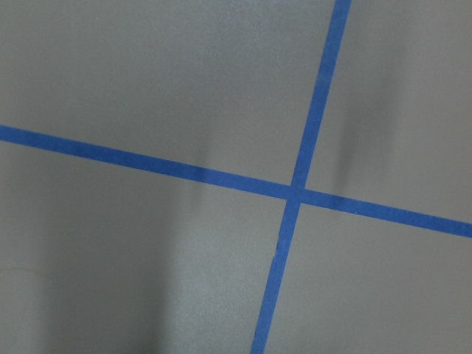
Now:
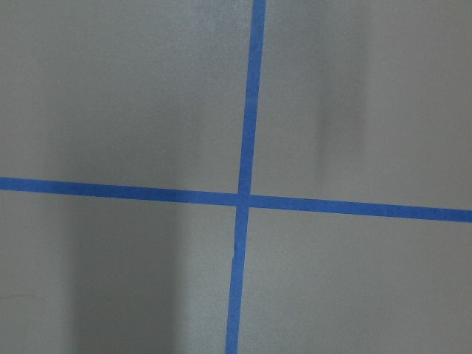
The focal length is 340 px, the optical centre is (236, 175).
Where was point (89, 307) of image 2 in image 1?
[103, 291]
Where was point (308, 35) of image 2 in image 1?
[404, 10]
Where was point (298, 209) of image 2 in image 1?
[355, 213]
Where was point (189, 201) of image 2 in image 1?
[233, 187]
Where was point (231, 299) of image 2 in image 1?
[264, 301]
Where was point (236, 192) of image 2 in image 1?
[289, 183]
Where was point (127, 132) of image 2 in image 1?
[173, 95]
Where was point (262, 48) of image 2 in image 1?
[348, 18]
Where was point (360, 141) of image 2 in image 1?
[439, 145]
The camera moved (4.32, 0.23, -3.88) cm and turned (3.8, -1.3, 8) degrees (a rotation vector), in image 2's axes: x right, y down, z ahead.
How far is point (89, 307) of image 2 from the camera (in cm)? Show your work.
Same point in image 1: (103, 291)
Lens distortion: small
Without the rotation = (103, 291) rotated by (-3.8, 1.3, -8) degrees = (128, 333)
Parallax in x = 128 - 89 = 39 px
Pixels from centre = 128 - 236 = -108 px
Depth = (focal length * move right - pixels from centre * move ahead) / parallax = (340 * 4.32 - (-108) * (-3.88)) / 39 = (1468.8 - 419.04) / 39 = 1049.76 / 39 = 26.9 cm
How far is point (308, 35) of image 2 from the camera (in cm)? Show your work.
Same point in image 1: (404, 10)
Lens distortion: small
Without the rotation = (404, 10) rotated by (-3.8, 1.3, -8) degrees = (386, 14)
Parallax in x = 386 - 308 = 78 px
Pixels from centre = 386 - 236 = 150 px
Depth = (focal length * move right - pixels from centre * move ahead) / parallax = (340 * 4.32 - 150 * (-3.88)) / 78 = (1468.8 - (-582)) / 78 = 2050.8 / 78 = 26.3 cm
